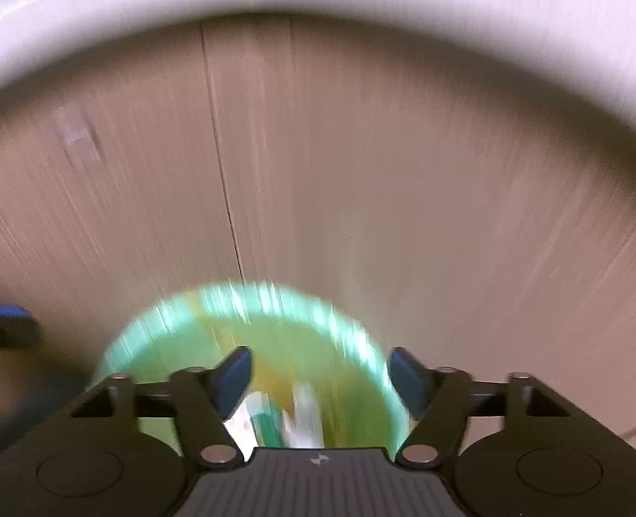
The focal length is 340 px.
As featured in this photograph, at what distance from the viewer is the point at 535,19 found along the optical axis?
86 millimetres

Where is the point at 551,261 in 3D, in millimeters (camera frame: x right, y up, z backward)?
(116, 0, -139)

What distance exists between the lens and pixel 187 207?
0.324 m

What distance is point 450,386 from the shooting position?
0.085m

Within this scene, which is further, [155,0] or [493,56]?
[155,0]

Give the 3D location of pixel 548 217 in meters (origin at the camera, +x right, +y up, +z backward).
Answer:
(0.109, 0.020, -0.133)

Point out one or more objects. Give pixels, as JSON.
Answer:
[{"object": "green packet", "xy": [266, 425]}]

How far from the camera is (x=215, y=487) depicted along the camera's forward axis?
44 mm

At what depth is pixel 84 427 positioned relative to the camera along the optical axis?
0.174 ft

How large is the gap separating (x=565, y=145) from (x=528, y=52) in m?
0.043

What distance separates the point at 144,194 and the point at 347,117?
19.6 centimetres

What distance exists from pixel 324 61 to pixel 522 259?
18.0 centimetres

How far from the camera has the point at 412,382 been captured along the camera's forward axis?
107mm

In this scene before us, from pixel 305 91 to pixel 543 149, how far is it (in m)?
0.178

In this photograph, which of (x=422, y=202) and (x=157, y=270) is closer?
(x=422, y=202)

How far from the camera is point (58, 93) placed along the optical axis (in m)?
0.171

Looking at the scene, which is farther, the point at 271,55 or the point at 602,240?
the point at 271,55

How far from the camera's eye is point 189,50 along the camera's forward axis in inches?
8.67
